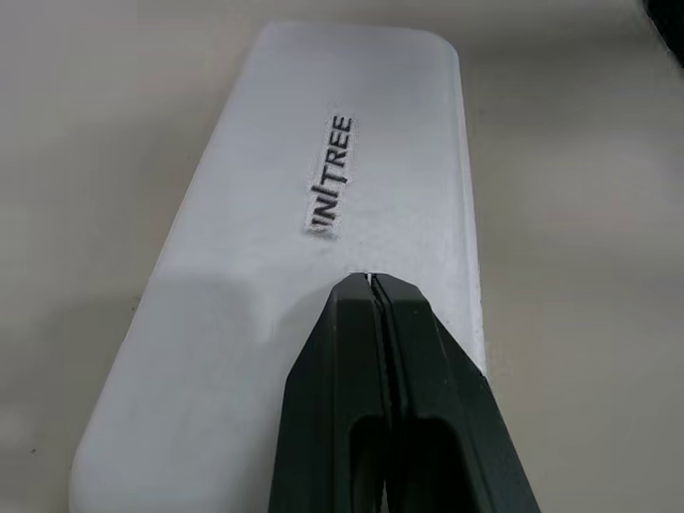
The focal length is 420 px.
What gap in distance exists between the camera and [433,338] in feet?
0.220

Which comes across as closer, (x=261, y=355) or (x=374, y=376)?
(x=374, y=376)

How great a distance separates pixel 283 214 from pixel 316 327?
47mm

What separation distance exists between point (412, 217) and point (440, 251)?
0.012 metres

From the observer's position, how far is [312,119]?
0.438 ft

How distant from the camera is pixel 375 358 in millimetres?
64

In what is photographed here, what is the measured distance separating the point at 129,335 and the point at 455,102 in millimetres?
124

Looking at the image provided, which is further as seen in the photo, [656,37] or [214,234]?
[656,37]

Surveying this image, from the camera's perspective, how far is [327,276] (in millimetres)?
103

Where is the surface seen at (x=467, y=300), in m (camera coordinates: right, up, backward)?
(0.031, -0.011, -0.103)

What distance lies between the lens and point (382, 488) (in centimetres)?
6.3

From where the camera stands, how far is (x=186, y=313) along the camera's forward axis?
99 mm

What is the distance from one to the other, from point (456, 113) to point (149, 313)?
0.113m

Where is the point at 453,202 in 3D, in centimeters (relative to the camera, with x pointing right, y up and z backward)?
(3.1, 1.5, -11.8)

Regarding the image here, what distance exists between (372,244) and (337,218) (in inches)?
0.48

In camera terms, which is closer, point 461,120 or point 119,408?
point 119,408

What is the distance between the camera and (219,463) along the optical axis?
8.2 cm

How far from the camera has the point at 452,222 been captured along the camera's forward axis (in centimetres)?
11.4

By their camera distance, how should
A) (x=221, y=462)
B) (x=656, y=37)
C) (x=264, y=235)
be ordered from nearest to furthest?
(x=221, y=462), (x=264, y=235), (x=656, y=37)

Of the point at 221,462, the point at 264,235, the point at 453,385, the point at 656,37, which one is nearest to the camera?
the point at 453,385

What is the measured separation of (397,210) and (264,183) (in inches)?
1.49

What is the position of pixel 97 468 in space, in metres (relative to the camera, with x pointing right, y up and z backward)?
(-0.047, -0.041, -0.081)

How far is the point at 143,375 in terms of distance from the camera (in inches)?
3.59
